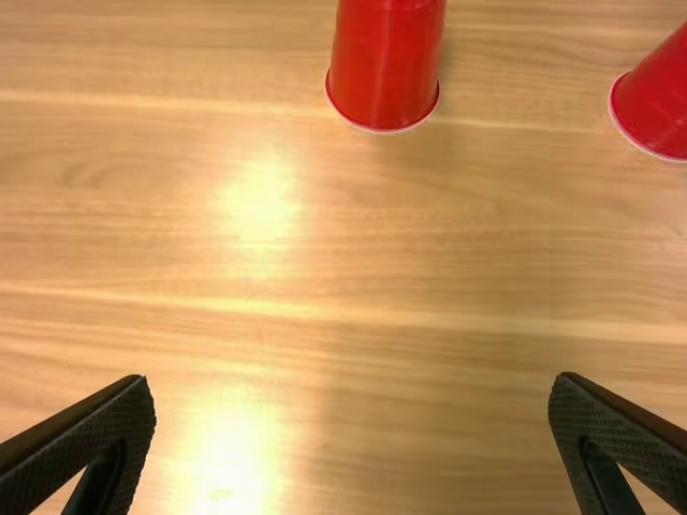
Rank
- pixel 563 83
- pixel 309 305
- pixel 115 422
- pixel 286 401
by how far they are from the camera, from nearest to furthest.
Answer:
1. pixel 115 422
2. pixel 286 401
3. pixel 309 305
4. pixel 563 83

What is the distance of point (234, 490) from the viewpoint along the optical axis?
9.50 inches

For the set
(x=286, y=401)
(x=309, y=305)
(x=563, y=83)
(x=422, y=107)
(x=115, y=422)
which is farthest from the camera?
(x=563, y=83)

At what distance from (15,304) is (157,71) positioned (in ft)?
0.687

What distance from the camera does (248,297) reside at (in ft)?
0.925

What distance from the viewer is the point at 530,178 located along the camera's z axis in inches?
12.55

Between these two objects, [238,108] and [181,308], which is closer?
[181,308]

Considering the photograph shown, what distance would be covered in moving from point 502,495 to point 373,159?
0.239m

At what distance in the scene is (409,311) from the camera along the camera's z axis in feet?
0.921

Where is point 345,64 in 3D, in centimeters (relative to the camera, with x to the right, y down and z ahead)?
(-0.1, -13.5, 29.5)

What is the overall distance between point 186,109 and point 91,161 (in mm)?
82

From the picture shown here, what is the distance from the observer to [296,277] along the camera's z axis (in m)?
0.288

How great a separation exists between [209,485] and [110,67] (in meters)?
0.334

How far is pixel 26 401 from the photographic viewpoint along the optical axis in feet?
0.840

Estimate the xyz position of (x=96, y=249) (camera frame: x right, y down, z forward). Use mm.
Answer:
(-176, -4, 292)

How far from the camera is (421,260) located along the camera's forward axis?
0.294 metres

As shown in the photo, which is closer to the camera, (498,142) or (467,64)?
(498,142)

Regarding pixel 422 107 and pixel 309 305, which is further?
pixel 422 107

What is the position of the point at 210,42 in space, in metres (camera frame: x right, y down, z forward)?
(-0.118, -0.185, 0.360)

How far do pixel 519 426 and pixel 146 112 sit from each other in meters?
0.354

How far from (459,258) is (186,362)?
0.195 metres

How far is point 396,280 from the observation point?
0.288 meters

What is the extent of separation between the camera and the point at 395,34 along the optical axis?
260mm
